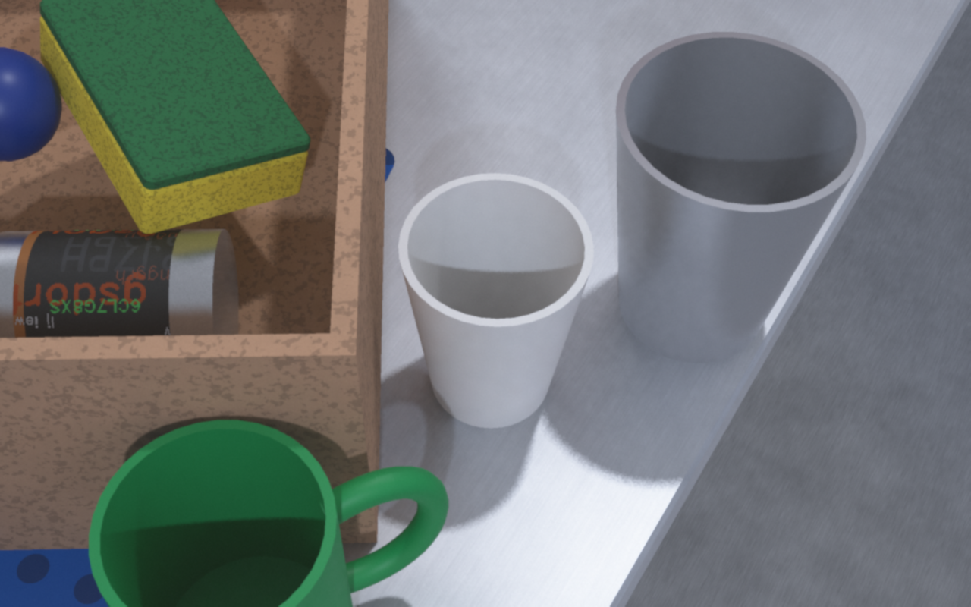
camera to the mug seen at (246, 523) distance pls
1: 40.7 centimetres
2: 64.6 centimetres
1
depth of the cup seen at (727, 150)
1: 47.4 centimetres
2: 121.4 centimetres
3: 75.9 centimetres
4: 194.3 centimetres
1
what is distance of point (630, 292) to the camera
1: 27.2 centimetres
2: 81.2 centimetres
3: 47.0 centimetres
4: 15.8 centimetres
3
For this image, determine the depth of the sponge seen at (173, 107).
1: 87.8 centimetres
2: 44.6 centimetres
2
